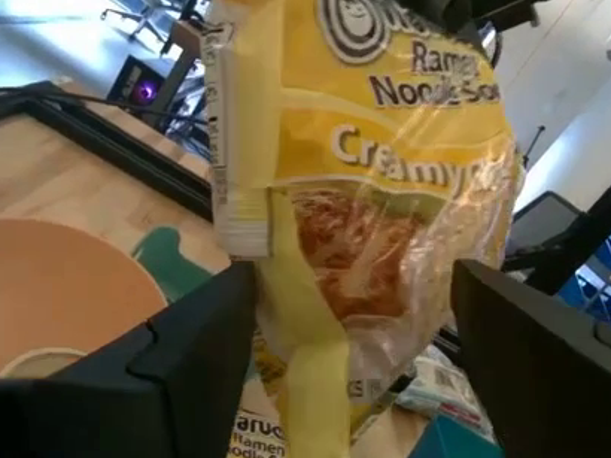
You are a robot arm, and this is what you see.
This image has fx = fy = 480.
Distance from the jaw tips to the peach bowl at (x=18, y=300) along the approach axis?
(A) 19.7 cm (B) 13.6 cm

A

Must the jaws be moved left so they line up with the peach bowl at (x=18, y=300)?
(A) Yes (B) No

A

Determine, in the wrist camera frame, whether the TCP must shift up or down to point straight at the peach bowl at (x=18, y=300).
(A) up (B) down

B

